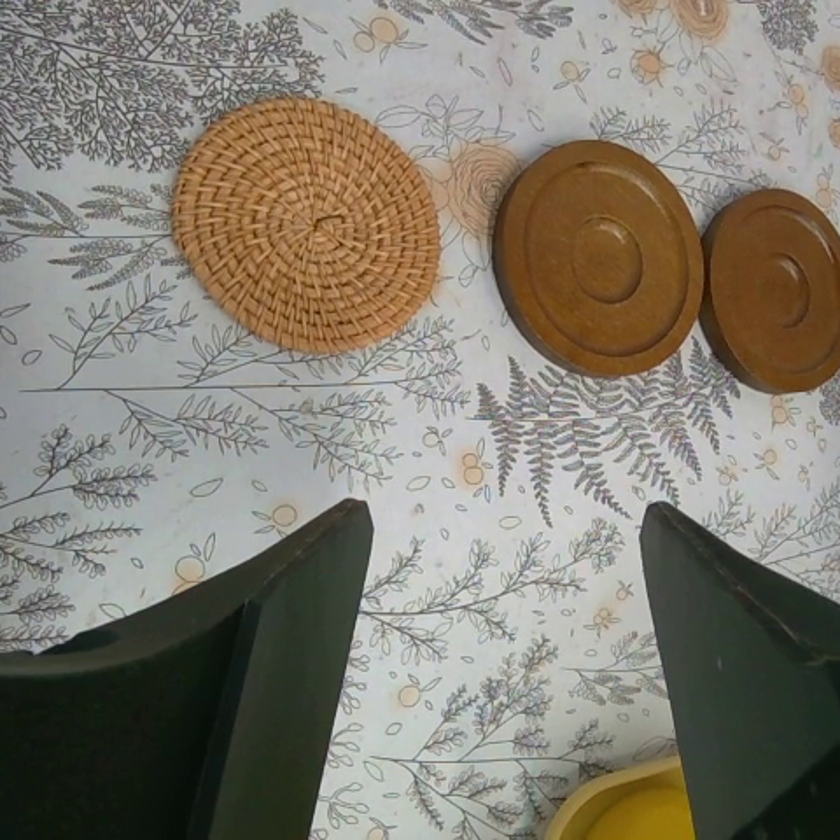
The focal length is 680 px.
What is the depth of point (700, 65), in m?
0.354
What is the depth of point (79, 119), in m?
0.231
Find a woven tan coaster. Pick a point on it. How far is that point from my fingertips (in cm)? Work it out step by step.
Where the fingertips would meet: pixel (503, 515), depth ≈ 14.9 cm
Woven tan coaster: pixel (307, 224), depth ≈ 25.9 cm
Forward = object depth - fingertip depth = 25.9 - 14.9 = 11.0 cm
Right of the fingertips ≈ -7.8 cm
Down from the fingertips ≈ -9.7 cm
Distance = √(forward² + right² + down²) = √(11.0² + (-7.8)² + (-9.7)²) = 16.6 cm
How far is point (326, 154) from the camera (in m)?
0.262
